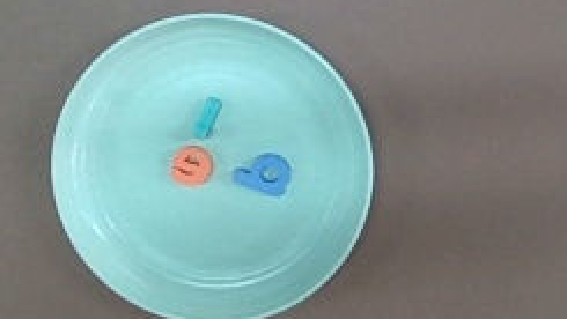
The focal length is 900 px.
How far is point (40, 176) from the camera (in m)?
0.577
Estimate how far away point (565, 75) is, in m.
0.568
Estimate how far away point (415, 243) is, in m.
0.588
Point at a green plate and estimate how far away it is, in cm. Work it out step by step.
Location: (225, 246)
Edges: (100, 57), (324, 281)
Span in the image = sqrt((324 - 100)**2 + (281 - 57)**2) = 317 px
Real span ~ 19.7 cm
Depth = focal length * real span / span in the image = 900 * 19.7 / 317 = 55.9 cm
